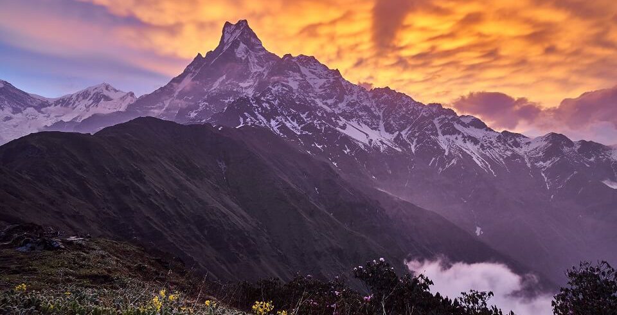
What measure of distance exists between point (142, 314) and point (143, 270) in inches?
941

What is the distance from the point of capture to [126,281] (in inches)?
1007

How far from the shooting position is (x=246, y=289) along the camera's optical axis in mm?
40594

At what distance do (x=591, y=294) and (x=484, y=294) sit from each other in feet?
28.3

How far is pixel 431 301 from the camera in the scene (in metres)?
35.8

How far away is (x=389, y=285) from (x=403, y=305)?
160 inches

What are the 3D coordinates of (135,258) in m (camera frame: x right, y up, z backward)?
(-17.01, -9.88, -37.00)

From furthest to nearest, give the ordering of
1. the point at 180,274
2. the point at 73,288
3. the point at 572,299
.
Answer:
the point at 180,274 > the point at 572,299 > the point at 73,288

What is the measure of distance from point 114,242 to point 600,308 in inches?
1822

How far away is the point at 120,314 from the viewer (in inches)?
449

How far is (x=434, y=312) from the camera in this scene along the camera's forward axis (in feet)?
122

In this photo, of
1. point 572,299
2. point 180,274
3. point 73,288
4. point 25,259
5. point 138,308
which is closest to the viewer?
point 138,308

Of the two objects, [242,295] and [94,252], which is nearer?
[94,252]

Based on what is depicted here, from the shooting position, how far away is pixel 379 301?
36156 mm

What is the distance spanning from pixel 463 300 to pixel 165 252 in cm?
5040

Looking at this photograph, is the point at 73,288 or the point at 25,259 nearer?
the point at 73,288

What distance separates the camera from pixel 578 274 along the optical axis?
34.6m

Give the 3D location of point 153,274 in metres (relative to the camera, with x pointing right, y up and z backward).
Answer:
(-13.19, -10.01, -32.16)

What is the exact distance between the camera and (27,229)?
4438 centimetres

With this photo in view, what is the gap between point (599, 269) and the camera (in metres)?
34.3

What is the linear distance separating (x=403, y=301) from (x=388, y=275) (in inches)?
202

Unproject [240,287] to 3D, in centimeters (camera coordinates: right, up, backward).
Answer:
(-870, -1646, -4788)

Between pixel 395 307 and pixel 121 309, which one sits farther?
pixel 395 307
